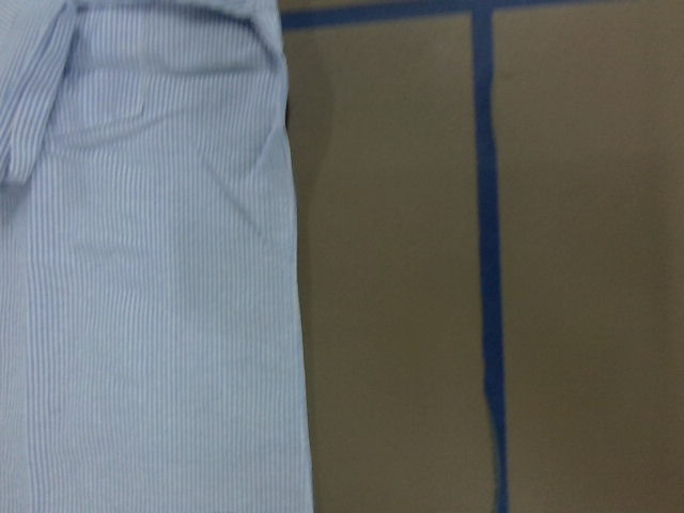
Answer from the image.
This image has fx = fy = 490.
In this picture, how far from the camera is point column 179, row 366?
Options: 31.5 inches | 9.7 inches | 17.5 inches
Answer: 9.7 inches
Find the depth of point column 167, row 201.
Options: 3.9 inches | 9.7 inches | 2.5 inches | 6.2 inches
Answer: 9.7 inches
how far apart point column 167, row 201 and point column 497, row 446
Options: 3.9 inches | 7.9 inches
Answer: 7.9 inches
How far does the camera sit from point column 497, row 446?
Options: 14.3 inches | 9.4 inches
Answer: 9.4 inches
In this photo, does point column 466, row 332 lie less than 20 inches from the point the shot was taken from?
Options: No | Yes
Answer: Yes
